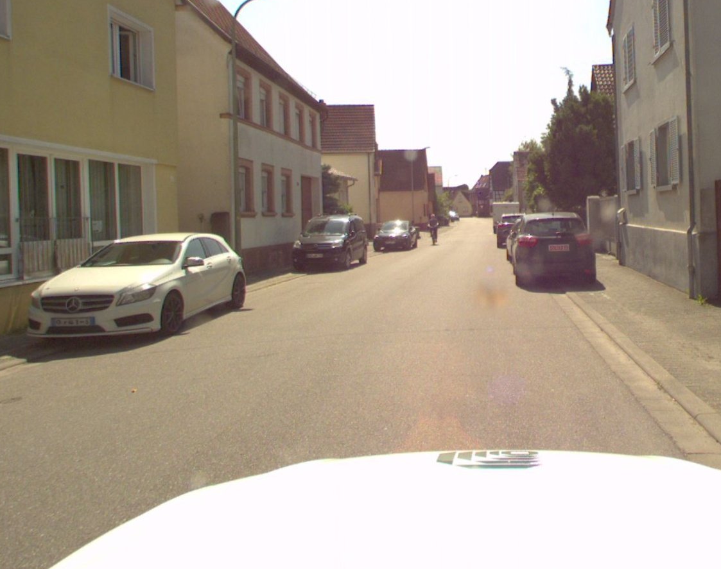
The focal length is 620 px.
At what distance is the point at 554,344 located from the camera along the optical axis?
23.5ft

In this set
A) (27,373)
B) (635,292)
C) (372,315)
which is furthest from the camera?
(635,292)

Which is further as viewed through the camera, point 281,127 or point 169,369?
point 281,127

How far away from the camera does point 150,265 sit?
9910 mm

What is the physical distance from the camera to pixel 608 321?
8.37 m

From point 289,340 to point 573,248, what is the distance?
7155 mm

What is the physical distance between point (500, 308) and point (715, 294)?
349 centimetres

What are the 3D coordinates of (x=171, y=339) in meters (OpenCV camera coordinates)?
(-2.43, 0.68, 9.19)

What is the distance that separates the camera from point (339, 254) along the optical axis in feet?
66.2

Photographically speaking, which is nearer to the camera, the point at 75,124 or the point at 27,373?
the point at 27,373

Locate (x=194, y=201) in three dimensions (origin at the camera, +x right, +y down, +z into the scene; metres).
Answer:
(-4.55, -2.41, 18.98)

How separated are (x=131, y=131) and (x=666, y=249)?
10955mm

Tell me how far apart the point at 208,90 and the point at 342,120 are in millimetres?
32068

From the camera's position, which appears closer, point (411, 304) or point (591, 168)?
point (411, 304)

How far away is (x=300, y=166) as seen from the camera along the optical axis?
25.1 m

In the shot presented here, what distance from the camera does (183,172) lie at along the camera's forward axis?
61.4 feet

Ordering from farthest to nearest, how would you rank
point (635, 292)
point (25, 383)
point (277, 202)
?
1. point (277, 202)
2. point (635, 292)
3. point (25, 383)

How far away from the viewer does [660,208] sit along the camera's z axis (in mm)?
11670

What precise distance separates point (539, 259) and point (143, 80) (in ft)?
30.7

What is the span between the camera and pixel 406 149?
6926 cm

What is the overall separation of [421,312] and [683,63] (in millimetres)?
6173

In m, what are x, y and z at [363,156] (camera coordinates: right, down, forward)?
(0.52, -9.66, 47.45)

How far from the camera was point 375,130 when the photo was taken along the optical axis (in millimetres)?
48708
